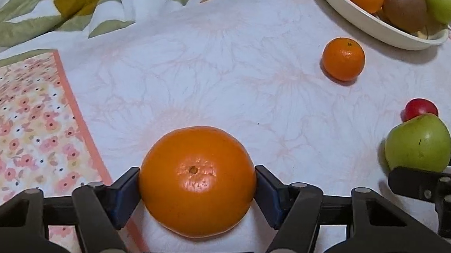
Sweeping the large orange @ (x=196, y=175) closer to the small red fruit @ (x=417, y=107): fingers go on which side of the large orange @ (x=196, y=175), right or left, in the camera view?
left

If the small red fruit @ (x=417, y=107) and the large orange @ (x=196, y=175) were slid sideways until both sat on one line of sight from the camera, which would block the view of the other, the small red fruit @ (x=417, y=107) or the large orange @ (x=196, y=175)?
the large orange

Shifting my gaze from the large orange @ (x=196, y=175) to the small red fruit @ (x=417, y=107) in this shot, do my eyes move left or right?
right

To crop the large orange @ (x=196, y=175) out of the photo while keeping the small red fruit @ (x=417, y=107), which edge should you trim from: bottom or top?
bottom

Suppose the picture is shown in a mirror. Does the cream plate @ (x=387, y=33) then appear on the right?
no

